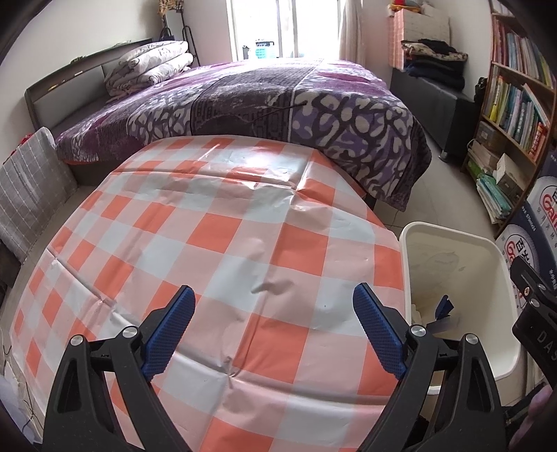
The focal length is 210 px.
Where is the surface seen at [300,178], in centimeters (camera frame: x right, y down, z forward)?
(4.0, -7.9, 32.0)

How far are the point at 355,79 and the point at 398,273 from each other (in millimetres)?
625

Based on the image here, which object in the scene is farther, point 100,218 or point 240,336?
point 100,218

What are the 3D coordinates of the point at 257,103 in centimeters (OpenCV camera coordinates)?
(-3.8, -28.4, 42.1)

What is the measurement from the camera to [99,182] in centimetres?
84.2

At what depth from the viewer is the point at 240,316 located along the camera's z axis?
0.627 feet

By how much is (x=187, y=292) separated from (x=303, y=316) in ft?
0.396

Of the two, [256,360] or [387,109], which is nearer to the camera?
[256,360]

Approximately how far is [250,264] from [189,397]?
152 millimetres

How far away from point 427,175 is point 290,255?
0.907 metres

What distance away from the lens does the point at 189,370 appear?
155mm

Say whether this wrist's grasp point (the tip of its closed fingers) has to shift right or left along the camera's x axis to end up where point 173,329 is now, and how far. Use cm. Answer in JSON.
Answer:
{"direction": "left", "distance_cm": 4.6}

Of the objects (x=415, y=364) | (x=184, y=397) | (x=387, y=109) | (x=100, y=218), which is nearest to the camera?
(x=415, y=364)

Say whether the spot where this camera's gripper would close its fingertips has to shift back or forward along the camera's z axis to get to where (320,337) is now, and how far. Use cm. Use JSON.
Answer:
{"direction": "forward", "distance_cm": 4.3}

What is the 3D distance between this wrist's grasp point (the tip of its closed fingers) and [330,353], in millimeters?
94

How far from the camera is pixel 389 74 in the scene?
5.133 feet

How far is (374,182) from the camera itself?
0.403 m

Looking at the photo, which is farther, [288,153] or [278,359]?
[288,153]

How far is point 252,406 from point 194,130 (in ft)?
1.870

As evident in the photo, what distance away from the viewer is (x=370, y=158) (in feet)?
1.277

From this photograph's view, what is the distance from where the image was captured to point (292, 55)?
1.817 metres

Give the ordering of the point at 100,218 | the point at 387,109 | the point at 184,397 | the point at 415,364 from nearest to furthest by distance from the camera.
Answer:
the point at 415,364, the point at 184,397, the point at 100,218, the point at 387,109

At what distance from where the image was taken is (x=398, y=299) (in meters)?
0.185

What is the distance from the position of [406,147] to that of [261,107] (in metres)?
0.328

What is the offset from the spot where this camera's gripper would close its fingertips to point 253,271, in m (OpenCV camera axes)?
(-0.021, 0.009, 0.092)

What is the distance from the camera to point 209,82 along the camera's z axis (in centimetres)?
52.3

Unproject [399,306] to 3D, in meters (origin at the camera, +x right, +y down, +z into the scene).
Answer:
(0.126, 0.076, 0.180)
